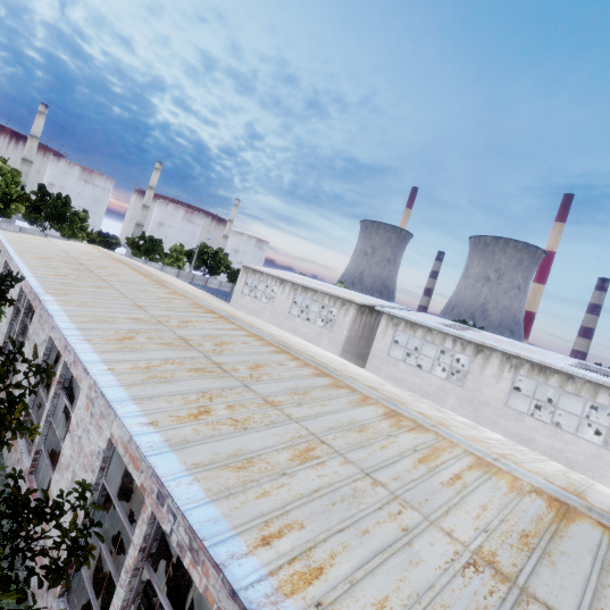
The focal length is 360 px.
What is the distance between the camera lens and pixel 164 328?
11.1m

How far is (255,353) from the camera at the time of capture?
11.0 m

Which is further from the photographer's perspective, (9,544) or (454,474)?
(9,544)

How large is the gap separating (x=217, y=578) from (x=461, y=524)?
3559 mm

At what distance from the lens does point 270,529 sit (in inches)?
178

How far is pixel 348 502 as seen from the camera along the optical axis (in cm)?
541

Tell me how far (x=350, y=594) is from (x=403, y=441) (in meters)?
4.16

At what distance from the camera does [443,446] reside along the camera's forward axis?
8.07 meters

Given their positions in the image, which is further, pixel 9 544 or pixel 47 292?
pixel 47 292

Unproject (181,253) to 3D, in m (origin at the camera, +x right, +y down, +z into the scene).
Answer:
(-23.49, -9.65, 66.67)

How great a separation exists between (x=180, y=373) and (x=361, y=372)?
365 inches

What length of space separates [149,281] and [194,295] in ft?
8.52

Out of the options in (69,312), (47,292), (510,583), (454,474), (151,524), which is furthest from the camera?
(47,292)

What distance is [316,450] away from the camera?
6555 millimetres

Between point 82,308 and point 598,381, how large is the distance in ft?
78.1

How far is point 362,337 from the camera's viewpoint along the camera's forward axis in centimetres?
3245

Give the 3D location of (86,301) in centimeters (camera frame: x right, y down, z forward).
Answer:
(-743, -11, 1190)

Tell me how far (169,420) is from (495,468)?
6.41 metres

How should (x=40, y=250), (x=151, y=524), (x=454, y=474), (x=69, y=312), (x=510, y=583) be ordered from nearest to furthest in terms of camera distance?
(x=510, y=583), (x=151, y=524), (x=454, y=474), (x=69, y=312), (x=40, y=250)

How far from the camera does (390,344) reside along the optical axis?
27855 millimetres

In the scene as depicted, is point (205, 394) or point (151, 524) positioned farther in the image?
point (205, 394)

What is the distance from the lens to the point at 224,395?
7.68 m

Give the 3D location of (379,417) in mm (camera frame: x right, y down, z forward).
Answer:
(1701, 2586, 8724)
